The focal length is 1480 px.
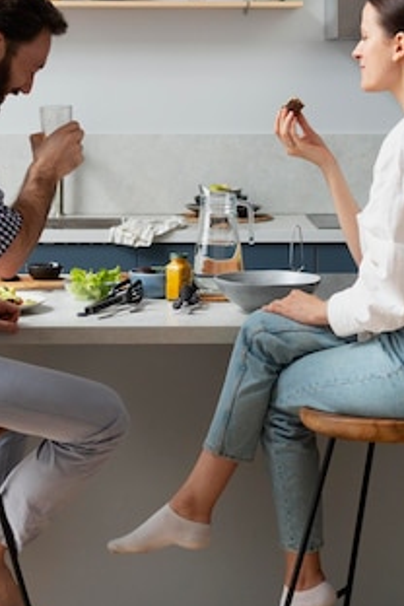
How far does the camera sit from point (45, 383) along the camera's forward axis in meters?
2.69

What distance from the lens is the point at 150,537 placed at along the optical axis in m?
2.96

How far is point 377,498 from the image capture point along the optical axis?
10.5 feet

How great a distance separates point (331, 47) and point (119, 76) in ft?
2.47

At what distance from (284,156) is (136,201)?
546mm

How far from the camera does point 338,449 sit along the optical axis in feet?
10.5

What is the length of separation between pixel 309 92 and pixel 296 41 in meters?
0.18

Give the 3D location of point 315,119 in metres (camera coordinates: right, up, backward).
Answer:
(0.40, 0.65, -5.24)

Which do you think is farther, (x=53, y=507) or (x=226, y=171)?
(x=226, y=171)

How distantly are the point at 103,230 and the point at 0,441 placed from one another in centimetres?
191

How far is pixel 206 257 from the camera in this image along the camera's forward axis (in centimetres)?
307

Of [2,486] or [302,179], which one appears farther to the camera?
[302,179]

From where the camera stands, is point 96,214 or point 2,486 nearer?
point 2,486

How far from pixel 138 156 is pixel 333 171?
7.10 feet

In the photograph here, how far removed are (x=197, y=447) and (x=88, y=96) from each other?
7.59 ft

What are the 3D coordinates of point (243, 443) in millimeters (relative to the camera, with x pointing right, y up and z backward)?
(81, -273, -2897)

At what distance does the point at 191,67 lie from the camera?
5.21 m

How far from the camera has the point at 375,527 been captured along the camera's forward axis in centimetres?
322

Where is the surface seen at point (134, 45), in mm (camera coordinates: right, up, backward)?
(-236, 906, -5196)

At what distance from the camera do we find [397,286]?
263cm

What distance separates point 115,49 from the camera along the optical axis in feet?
17.0
